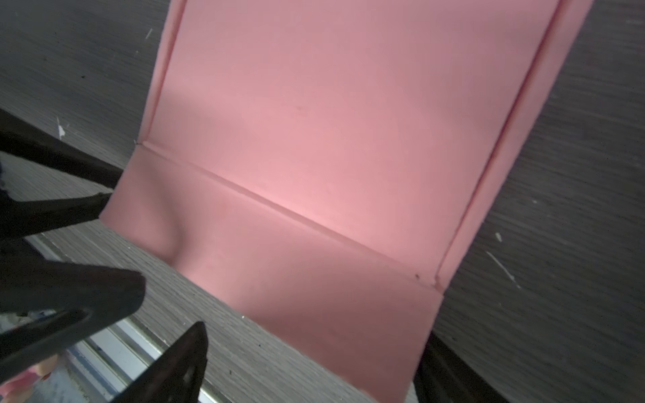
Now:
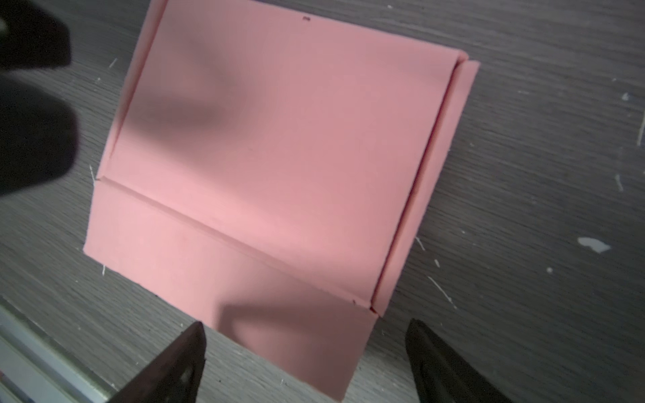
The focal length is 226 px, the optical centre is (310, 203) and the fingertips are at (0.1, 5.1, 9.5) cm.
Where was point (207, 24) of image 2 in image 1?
out of view
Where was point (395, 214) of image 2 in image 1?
[471, 181]
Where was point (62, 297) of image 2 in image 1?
[117, 262]
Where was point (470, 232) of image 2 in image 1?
[543, 202]
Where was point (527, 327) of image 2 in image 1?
[613, 314]
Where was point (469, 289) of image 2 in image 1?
[538, 268]
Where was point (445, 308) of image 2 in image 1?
[506, 287]
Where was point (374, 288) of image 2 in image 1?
[439, 264]
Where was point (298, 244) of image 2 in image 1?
[353, 213]
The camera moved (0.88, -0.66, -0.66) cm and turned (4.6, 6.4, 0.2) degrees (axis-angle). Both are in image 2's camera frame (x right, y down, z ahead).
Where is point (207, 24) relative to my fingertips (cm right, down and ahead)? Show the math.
Match in image 1: out of view, so can't triangulate
Depth by eye ≈ 10.3 cm
Right of the camera ≈ -4.7 cm
Down from the camera ≈ -7.6 cm
From the fingertips = (right, down, depth) − fingertips = (-4.7, -7.6, 10.3) − (0.1, 5.1, 9.5) = (-4.8, -12.7, 0.8) cm
Is that point where the fingertips would close? no
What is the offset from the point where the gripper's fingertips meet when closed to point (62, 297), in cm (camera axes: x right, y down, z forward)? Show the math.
Match in image 1: (117, 262)
Lens distortion: small
Corrected for the turn = (117, 262) rotated by (-4.6, -6.4, -0.2) degrees = (62, 291)
Parallax in y = 291 − 297 = -6 px, too small to triangulate
Depth by eye ≈ 17.8 cm
Right of the camera ≈ -19.6 cm
Down from the camera ≈ 7.0 cm
From the fingertips = (right, down, depth) − fingertips = (-19.6, 7.0, 17.8) − (0.1, 5.1, 9.5) = (-19.7, 1.9, 8.3) cm
Is that point where the fingertips would close? no
